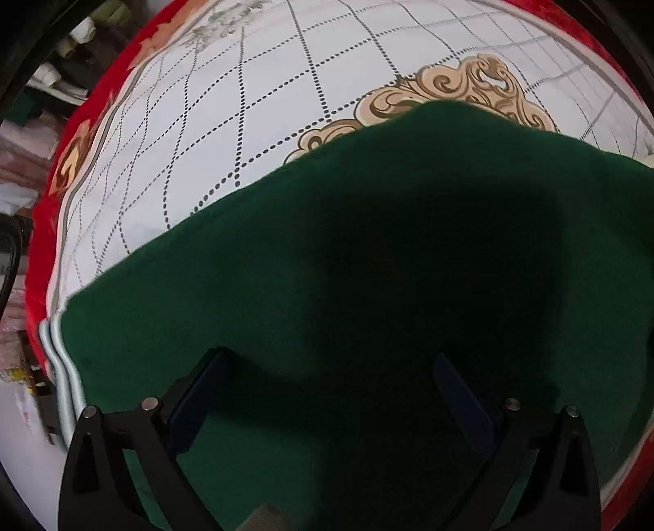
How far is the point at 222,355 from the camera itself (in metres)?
0.100

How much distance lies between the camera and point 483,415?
60mm

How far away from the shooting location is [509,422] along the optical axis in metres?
0.052

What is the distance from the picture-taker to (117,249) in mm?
161

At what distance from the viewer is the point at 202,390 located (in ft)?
0.265

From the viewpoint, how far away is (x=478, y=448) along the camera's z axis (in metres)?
0.057

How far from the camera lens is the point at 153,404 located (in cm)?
6.0

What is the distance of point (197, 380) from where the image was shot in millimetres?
80

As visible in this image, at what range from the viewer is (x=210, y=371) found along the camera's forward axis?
0.089 m
